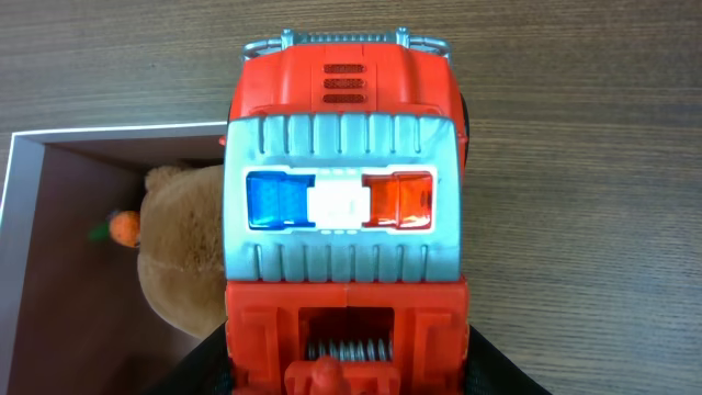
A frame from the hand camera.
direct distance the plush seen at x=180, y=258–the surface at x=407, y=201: 13.5 cm
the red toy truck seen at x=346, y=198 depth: 6.6 cm
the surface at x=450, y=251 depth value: 6.7 cm
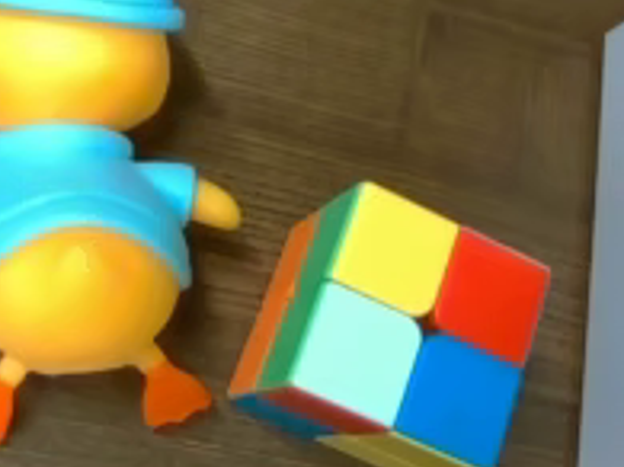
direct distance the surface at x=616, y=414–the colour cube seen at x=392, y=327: 9.0 cm
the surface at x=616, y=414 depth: 28.3 cm
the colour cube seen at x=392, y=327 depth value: 22.5 cm
